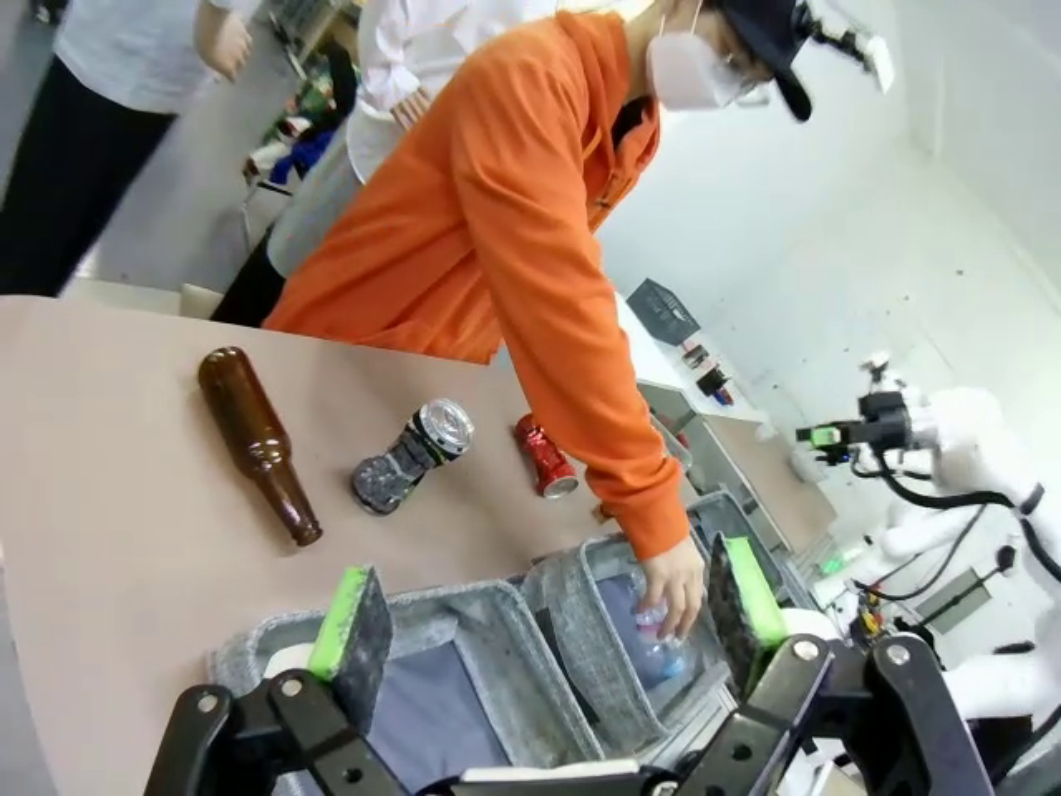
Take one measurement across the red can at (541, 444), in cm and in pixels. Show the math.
Actual span ~ 12.6 cm
Opposite edges: (529, 413), (562, 495)
Span in pixels = sqrt((562 - 529)**2 + (495 - 413)**2) = 88 px
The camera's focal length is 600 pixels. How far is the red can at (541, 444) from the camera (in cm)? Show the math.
Depth = focal length * actual span / span in pixels = 600 * 12.6 / 88 = 85.9 cm
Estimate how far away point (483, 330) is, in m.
0.937
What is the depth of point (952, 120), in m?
2.133
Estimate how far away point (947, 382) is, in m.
2.728
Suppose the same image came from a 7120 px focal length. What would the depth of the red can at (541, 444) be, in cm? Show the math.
Depth = focal length * actual span / span in pixels = 7120 * 12.6 / 88 = 1019.5 cm
